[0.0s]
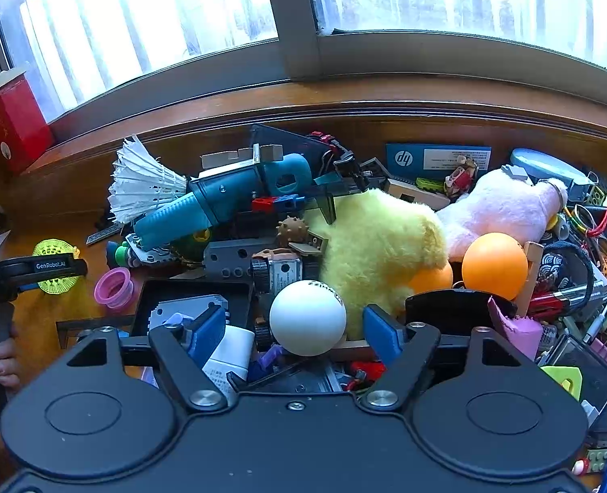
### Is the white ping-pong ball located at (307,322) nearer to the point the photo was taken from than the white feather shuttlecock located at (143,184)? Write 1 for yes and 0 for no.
1

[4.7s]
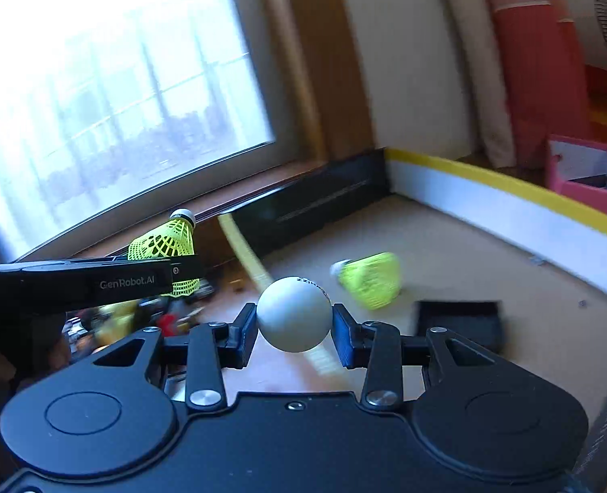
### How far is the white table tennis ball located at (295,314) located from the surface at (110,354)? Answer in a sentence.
The direct distance between the white table tennis ball located at (295,314) and the surface at (110,354) works out to 2.8 inches.

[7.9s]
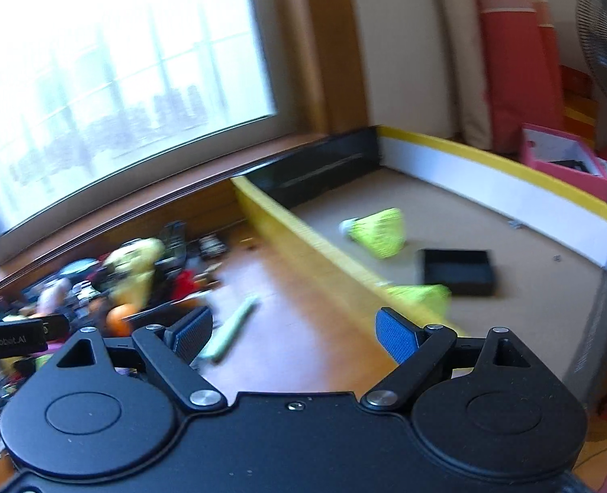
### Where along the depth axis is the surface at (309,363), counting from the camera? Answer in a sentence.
From the lens, the surface at (309,363) is about 11.1 inches away.

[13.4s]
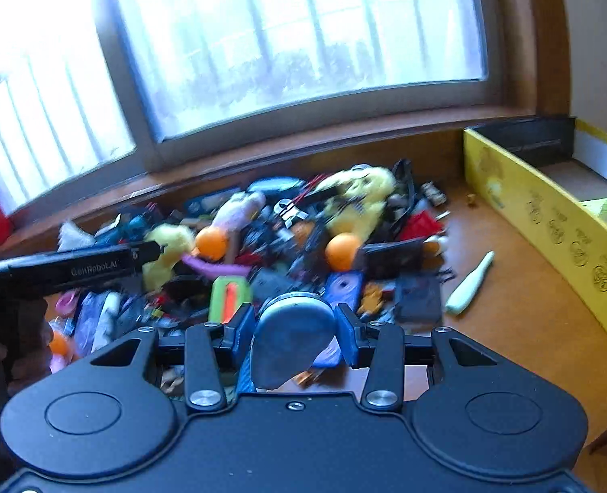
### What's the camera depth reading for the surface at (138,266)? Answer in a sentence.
The camera is separated from the surface at (138,266) by 6.9 inches.

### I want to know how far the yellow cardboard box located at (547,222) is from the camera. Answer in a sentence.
The yellow cardboard box located at (547,222) appears at a camera distance of 10.1 inches.

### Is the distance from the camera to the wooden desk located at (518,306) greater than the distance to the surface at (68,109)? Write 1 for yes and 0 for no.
0

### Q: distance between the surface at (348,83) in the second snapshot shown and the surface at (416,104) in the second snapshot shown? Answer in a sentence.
The surface at (348,83) in the second snapshot shown and the surface at (416,104) in the second snapshot shown sit about 7.5 inches from each other.

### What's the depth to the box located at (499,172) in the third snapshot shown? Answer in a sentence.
From where the picture was taken, the box located at (499,172) in the third snapshot shown is about 15.4 inches away.

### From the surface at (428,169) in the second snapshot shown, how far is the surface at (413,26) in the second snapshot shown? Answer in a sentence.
Taking depth into account, the surface at (428,169) in the second snapshot shown and the surface at (413,26) in the second snapshot shown are 12.9 inches apart.

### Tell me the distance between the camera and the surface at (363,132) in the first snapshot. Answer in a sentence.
The surface at (363,132) in the first snapshot lies at roughly 9.0 inches from the camera.

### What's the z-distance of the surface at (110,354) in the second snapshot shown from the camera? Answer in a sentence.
The depth of the surface at (110,354) in the second snapshot shown is 2.7 inches.

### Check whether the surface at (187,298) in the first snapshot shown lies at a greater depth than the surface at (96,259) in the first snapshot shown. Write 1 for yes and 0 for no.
0

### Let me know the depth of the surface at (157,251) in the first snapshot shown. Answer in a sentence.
Seen from the camera, the surface at (157,251) in the first snapshot shown lies at a depth of 9.9 inches.

